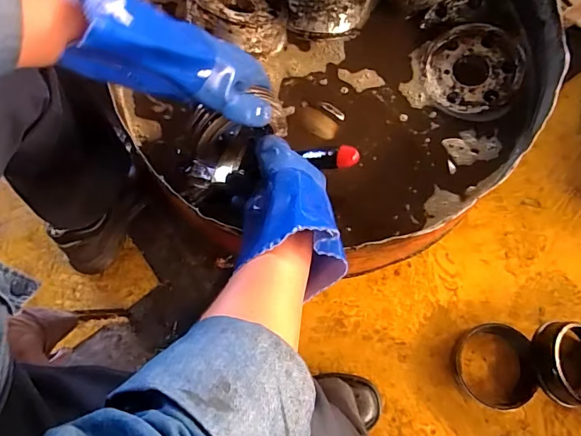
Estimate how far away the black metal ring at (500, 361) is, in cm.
69.1
